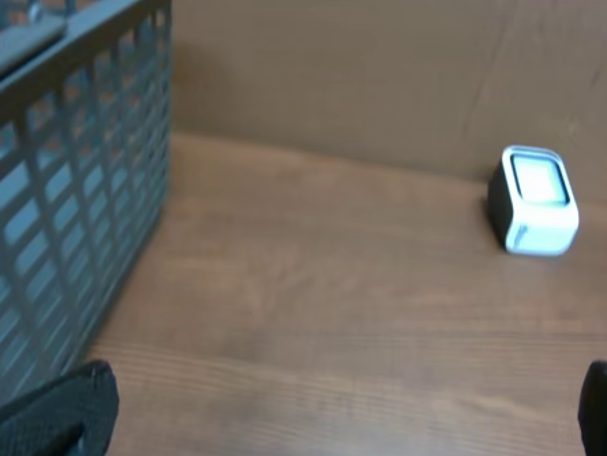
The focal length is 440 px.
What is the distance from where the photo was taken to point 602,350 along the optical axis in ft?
1.46

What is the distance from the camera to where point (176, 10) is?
593 millimetres

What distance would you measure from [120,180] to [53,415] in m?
0.31

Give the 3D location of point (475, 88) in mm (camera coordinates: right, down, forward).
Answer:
(237, -193, 593)

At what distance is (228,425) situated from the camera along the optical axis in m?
0.36

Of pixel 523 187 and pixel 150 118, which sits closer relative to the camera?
pixel 150 118

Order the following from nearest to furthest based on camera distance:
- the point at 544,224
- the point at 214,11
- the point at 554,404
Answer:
the point at 554,404 < the point at 544,224 < the point at 214,11

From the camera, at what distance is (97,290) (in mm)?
365

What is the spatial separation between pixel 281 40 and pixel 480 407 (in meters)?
0.50

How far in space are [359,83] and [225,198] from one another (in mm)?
244

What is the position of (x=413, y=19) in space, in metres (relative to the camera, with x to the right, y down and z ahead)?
(0.141, -0.265, 0.552)

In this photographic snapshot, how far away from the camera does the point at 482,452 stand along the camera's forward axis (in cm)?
35.3

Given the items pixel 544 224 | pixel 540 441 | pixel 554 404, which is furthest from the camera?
pixel 544 224

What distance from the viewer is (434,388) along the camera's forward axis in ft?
1.29

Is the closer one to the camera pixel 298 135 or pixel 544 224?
pixel 544 224

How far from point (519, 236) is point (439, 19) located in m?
0.29

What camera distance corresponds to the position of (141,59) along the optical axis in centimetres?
34.7

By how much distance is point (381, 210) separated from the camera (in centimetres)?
58.9

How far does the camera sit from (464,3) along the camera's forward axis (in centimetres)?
53.1

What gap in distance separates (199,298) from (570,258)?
466mm

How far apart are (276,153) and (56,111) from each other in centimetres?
43.8

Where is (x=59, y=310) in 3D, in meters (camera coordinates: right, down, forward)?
(-0.159, 0.054, 0.302)

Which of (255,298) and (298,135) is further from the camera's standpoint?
(298,135)
